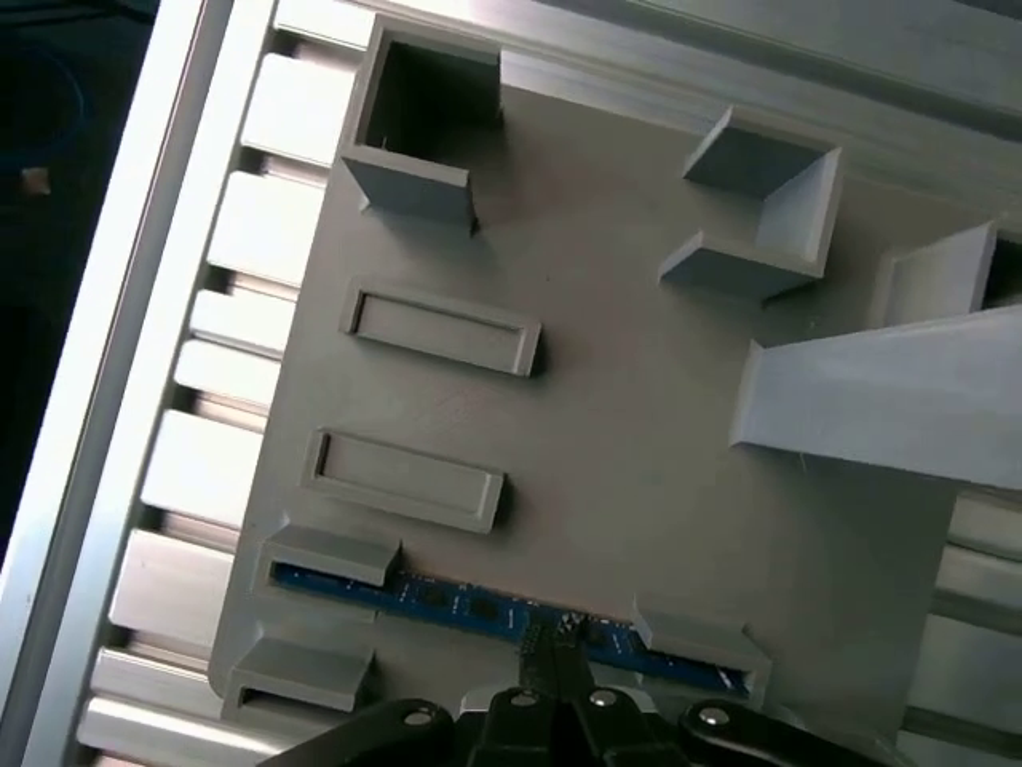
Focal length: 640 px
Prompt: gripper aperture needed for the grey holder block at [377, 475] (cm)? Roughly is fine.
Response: Roughly 2 centimeters.

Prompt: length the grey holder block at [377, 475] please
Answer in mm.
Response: 57 millimeters end to end.

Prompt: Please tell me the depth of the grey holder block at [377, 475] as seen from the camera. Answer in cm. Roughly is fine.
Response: About 19 centimeters from the camera.

